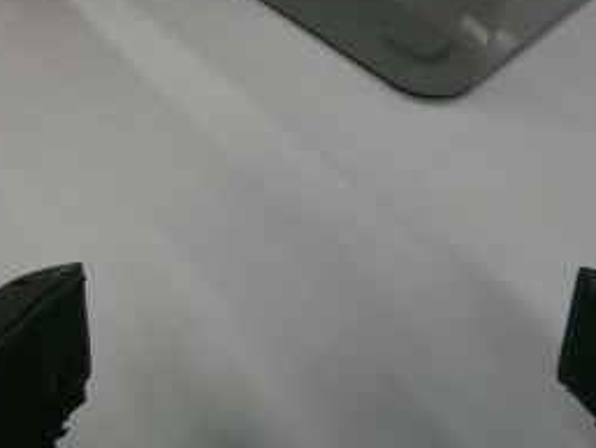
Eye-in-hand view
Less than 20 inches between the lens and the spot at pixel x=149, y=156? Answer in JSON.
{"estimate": true}
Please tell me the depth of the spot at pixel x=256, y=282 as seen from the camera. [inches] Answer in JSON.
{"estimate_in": 5.6}
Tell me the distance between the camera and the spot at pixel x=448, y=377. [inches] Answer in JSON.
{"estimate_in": 5.1}
